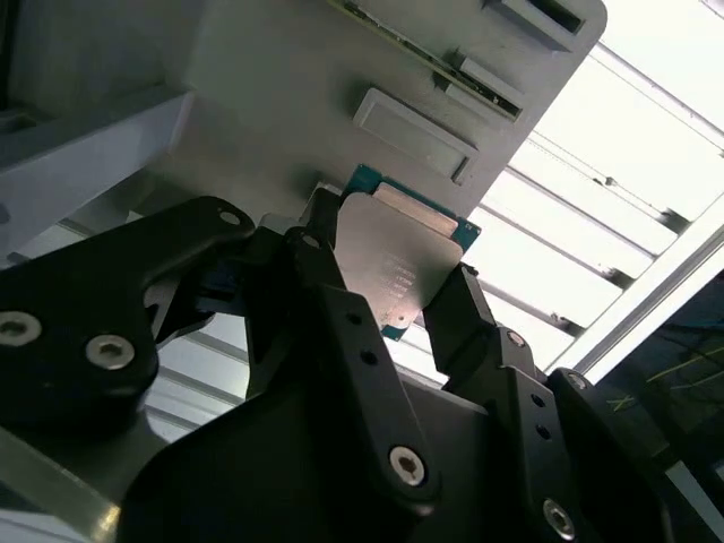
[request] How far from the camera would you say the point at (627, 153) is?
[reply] around 0.216 metres
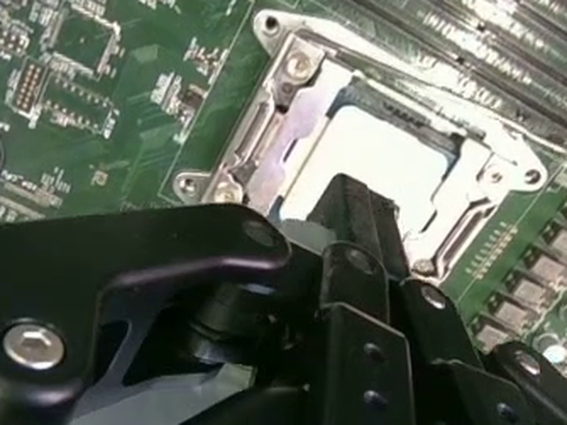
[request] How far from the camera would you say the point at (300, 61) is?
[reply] around 0.197 metres
